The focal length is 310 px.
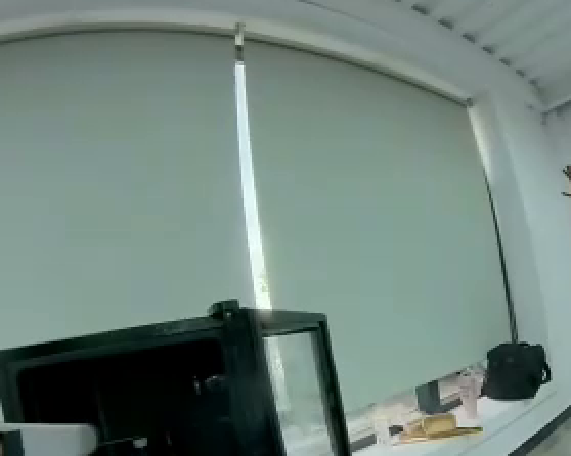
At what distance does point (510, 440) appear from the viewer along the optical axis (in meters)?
1.098

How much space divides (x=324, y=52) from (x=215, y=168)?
99.9 cm

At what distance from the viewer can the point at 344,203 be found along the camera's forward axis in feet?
4.897

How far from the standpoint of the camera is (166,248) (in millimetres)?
1195

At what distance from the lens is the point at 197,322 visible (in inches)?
17.81

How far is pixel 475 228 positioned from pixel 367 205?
34.27 inches

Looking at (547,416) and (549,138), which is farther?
(549,138)

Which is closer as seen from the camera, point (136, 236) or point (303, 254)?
point (136, 236)

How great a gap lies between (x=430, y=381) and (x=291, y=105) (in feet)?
5.195

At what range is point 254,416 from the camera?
0.374 meters

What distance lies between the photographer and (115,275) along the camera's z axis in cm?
111.1

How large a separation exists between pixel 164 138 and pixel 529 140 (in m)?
2.539

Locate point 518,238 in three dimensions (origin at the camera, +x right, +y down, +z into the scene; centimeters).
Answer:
(156.8, -1.5, 175.2)

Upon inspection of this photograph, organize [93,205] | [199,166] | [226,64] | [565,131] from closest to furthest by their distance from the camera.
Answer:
[93,205], [199,166], [226,64], [565,131]

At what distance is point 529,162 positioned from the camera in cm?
195.5

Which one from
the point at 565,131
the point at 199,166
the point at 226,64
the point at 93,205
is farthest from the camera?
the point at 565,131

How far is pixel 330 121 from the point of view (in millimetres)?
1633

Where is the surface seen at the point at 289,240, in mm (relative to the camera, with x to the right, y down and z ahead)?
(16, 51, 1339)

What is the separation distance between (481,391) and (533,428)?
417 mm

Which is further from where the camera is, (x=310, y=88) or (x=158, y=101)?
(x=310, y=88)

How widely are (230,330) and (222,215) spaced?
92.2 cm

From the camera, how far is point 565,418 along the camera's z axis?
1.299 meters

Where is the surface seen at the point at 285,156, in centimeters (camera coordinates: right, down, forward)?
(-0.4, -32.8, 147.1)
